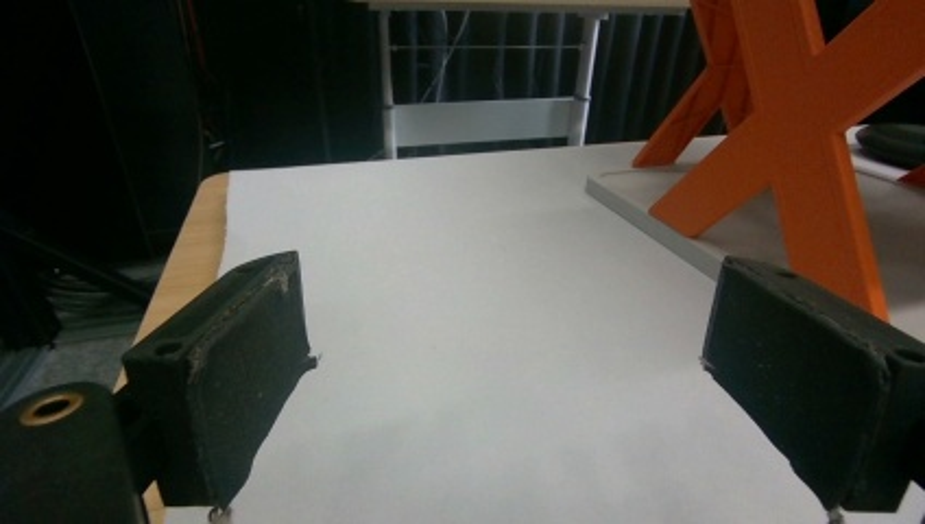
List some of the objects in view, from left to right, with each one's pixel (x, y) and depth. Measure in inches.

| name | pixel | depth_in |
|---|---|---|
| black curtain | [291, 81] | 65.4 |
| grey flat board | [524, 118] | 70.8 |
| orange x-shaped stand | [723, 86] | 13.9 |
| orange x-shaped stand | [806, 92] | 7.6 |
| grey flat board | [895, 210] | 12.5 |

